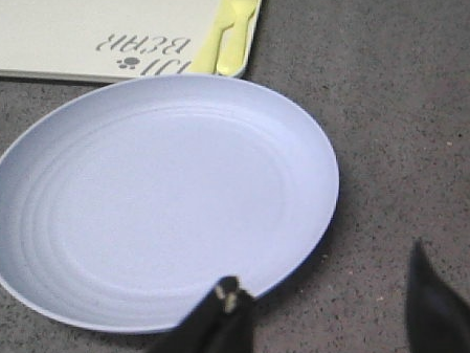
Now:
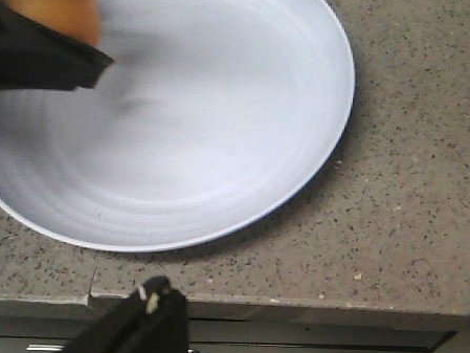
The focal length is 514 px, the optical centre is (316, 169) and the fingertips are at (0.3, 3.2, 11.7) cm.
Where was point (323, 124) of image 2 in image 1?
[309, 222]
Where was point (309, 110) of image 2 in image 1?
[297, 210]
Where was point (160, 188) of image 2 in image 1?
[154, 279]
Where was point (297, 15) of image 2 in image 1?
[289, 131]
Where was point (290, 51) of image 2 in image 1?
[282, 161]
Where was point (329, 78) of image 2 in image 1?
[316, 182]
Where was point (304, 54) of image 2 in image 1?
[294, 164]
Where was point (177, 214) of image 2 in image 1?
[169, 302]
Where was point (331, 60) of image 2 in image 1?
[318, 167]
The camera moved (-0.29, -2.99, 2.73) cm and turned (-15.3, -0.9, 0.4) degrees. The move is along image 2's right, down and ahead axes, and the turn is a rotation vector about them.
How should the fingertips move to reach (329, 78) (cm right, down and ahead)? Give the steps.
Same point in image 1: (316, 182)
Lens distortion: small
Corrected for the turn = (316, 182) rotated by (15.3, 0.9, -0.4) degrees = (324, 42)
Disparity in y = 42 - 78 = -36 px
Pixels from centre = 42 - 169 = -127 px
Depth = (focal length × move down - pixels from centre × move ahead) / disparity = (514 × (-2.99) - (-127) × 2.73) / (-36) = (-1536.86 - (-346.71)) / (-36) = -1190.15 / (-36) = 33.1 cm
Right of the camera = (x - centre x) × depth / focal length = (329 - 316) × 33.1 / 514 = 0.8 cm
Down from the camera = (y - centre y) × depth / focal length = (78 - 169) × 33.1 / 514 = -5.9 cm
From the fingertips = (right, down, depth) - fingertips = (0.8, -5.9, 33.1) - (0.3, 3.2, 11.7) = (0.5, -9.1, 21.4) cm
Is that point where the fingertips would close? no
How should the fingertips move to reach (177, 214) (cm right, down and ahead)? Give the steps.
Same point in image 1: (169, 302)
Lens distortion: small
Corrected for the turn = (169, 302) rotated by (15.3, 0.9, -0.4) degrees = (183, 163)
Disparity in y = 163 - 214 = -51 px
Pixels from centre = 163 - 169 = -6 px
Depth = (focal length × move down - pixels from centre × move ahead) / disparity = (514 × (-2.99) - (-6) × 2.73) / (-51) = (-1536.86 - (-16.38)) / (-51) = -1520.48 / (-51) = 29.8 cm
Right of the camera = (x - centre x) × depth / focal length = (177 - 316) × 29.8 / 514 = -8.1 cm
Down from the camera = (y - centre y) × depth / focal length = (214 - 169) × 29.8 / 514 = 2.6 cm
From the fingertips = (right, down, depth) - fingertips = (-8.1, 2.6, 29.8) - (0.3, 3.2, 11.7) = (-8.4, -0.6, 18.1) cm
Is that point where the fingertips would close? no
